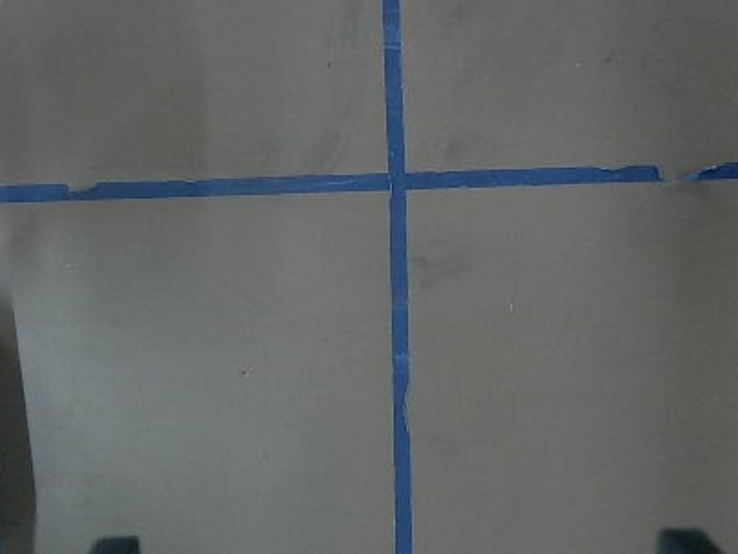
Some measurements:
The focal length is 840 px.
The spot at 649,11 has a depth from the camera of 48 centimetres.
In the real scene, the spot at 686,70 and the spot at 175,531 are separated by 40 centimetres, point to point.
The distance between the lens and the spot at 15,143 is 47 centimetres.
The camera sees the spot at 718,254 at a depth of 50 centimetres.
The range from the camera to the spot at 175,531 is 50 centimetres.
